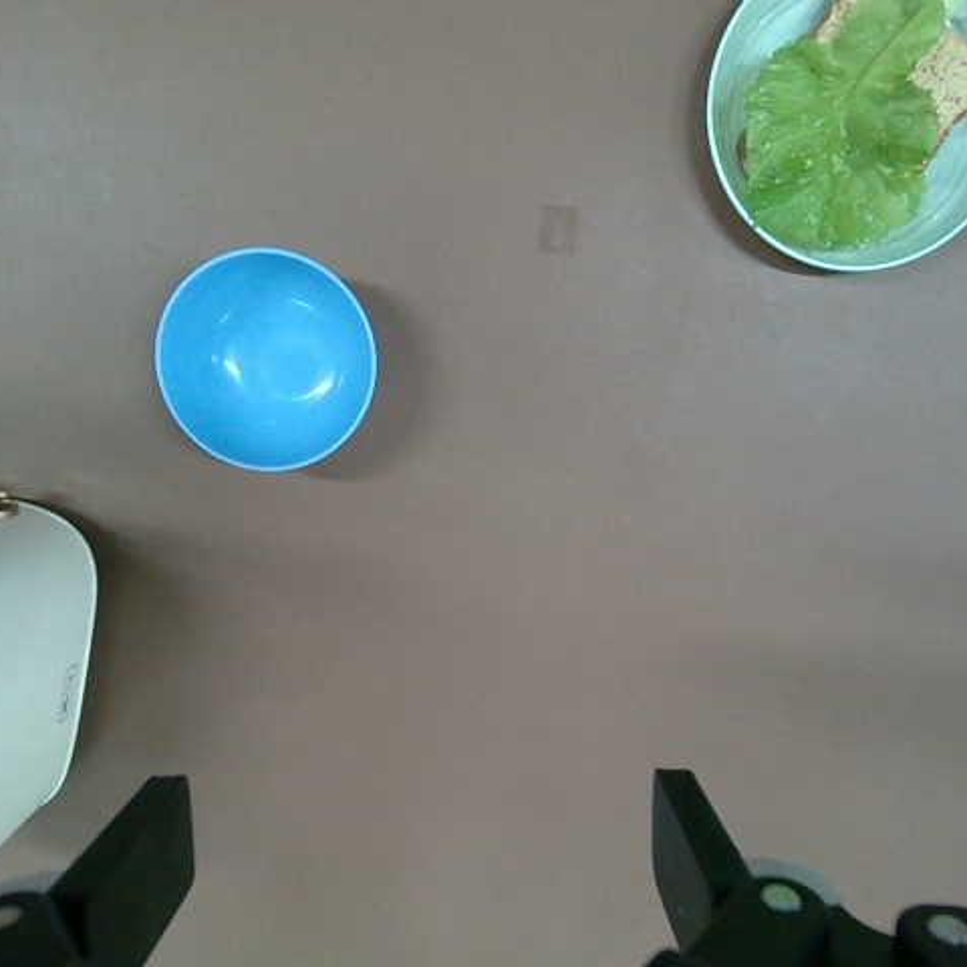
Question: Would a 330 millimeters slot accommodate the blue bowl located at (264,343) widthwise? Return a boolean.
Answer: true

